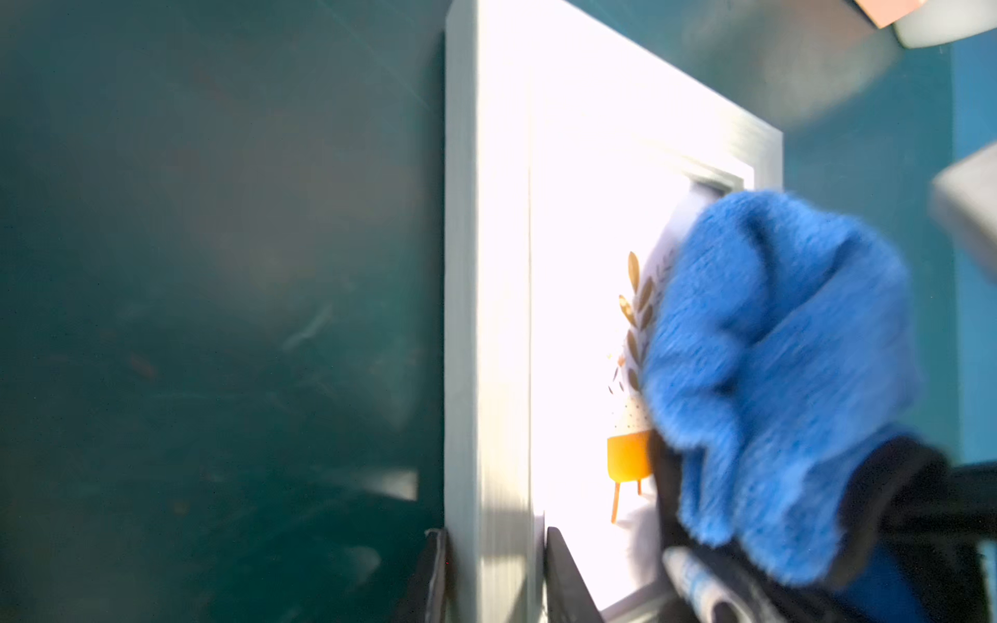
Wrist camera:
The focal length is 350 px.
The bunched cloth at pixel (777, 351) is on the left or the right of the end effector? right
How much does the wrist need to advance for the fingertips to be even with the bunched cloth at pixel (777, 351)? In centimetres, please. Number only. 1.7
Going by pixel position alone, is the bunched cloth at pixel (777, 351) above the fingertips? yes
